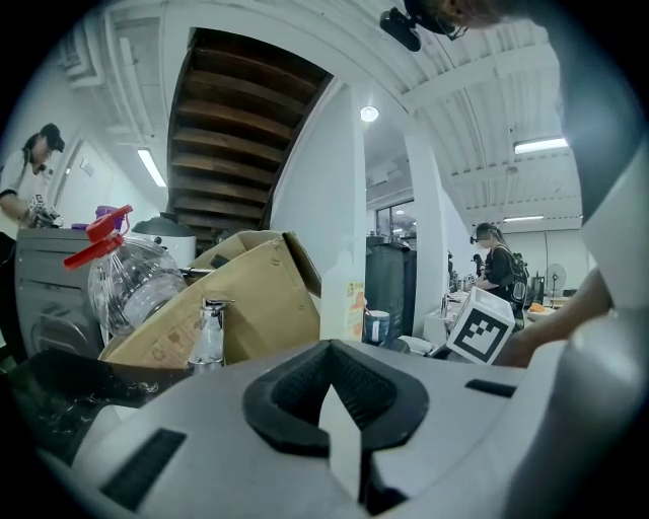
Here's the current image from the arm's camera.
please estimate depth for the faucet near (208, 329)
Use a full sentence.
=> Relative to the camera, the faucet near (208, 329) sits at a depth of 0.199 metres.
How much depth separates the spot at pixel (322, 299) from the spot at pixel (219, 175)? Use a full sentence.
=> In this image, the spot at pixel (219, 175) is behind the spot at pixel (322, 299) by roughly 1.137 metres.
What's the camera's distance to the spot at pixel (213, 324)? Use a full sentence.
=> From the lens, the spot at pixel (213, 324) is about 0.207 metres away.
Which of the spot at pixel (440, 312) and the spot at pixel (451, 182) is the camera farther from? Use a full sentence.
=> Measured from the camera, the farther of the spot at pixel (440, 312) and the spot at pixel (451, 182) is the spot at pixel (451, 182).
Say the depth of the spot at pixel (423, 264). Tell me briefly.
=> The depth of the spot at pixel (423, 264) is 1.216 metres.
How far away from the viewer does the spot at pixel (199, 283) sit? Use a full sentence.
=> The distance between the lens and the spot at pixel (199, 283) is 0.234 metres.
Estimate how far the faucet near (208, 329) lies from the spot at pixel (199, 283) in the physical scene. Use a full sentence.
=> A string stretched from the spot at pixel (199, 283) to the faucet near (208, 329) would measure 0.090 metres.
